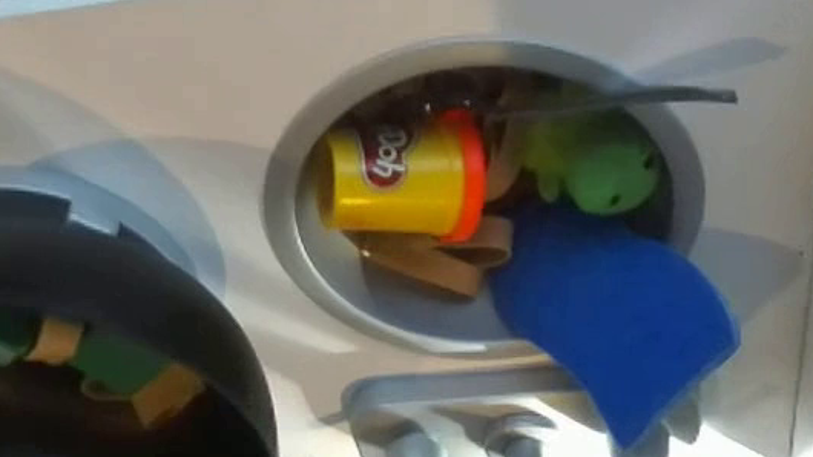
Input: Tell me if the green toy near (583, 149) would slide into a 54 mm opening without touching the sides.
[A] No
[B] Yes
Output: [B] Yes
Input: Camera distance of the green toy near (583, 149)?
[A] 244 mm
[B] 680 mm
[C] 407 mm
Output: [C] 407 mm
